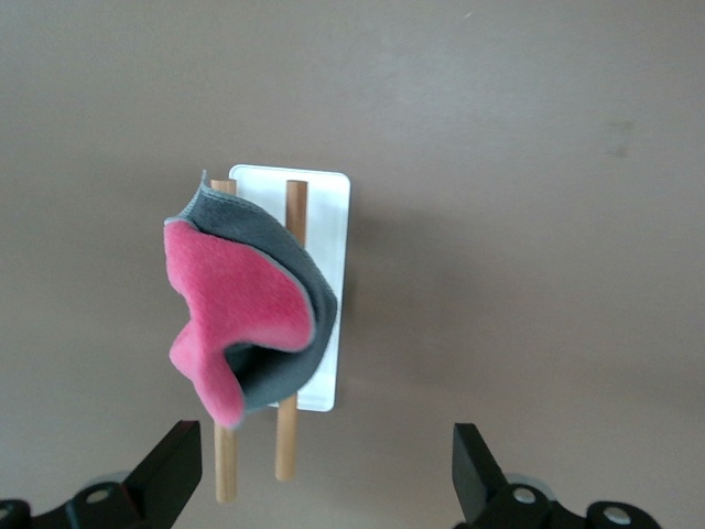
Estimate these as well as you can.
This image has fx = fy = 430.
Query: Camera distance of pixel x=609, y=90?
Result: Approximately 0.345 m.
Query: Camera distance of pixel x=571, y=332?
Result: Approximately 0.408 m.
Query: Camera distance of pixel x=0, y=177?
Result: Approximately 0.388 m.
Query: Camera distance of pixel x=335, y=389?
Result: Approximately 0.434 m.
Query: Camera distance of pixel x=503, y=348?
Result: Approximately 0.416 m.
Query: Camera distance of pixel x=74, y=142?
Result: Approximately 0.376 m.
